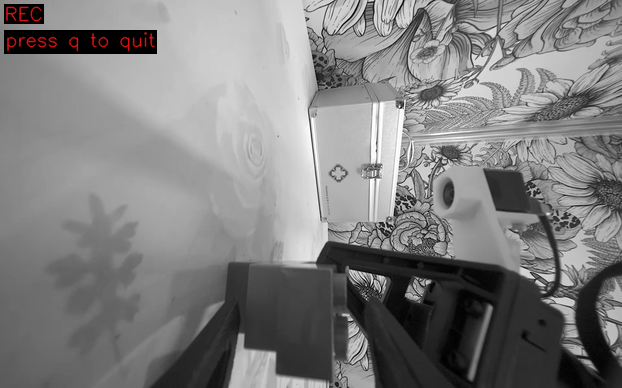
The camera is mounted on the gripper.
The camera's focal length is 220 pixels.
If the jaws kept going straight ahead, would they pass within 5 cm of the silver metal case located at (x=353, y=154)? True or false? False
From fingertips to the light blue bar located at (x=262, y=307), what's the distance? 2.1 cm
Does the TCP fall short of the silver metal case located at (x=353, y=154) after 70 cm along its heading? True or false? False
